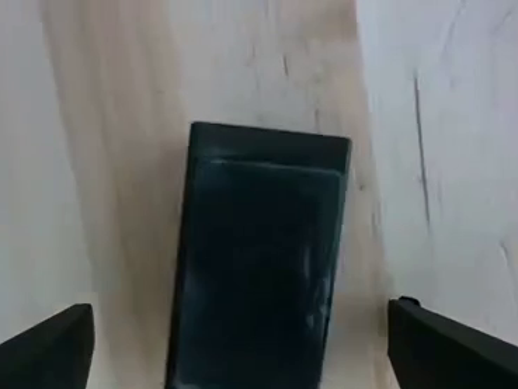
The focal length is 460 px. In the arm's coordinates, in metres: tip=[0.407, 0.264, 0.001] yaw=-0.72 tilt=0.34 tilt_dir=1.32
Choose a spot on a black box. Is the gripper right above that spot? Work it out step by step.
Black box: pixel (256, 267)
Spot straight below the gripper: (252, 326)
Gap right in the image ~ 0.001 m
Gap up in the image ~ 0.016 m
Image right, in the arm's axes = (cos(yaw), sin(yaw)) = (cos(-0.72), sin(-0.72)) = (0.752, -0.659)
Image up, in the arm's axes = (-sin(yaw), cos(yaw)) = (0.659, 0.752)
Move = gap right * image right + gap up * image up = 0.001 * (0.752, -0.659) + 0.016 * (0.659, 0.752) = (0.011, 0.011) m
Goal = tip + move = (0.407, 0.264) + (0.011, 0.011) = (0.418, 0.275) m
Distance to move = sqrt(0.011**2 + 0.011**2) = 0.016 m
Lined up (within 0.02 m)? 0.016 < 0.02, so yes
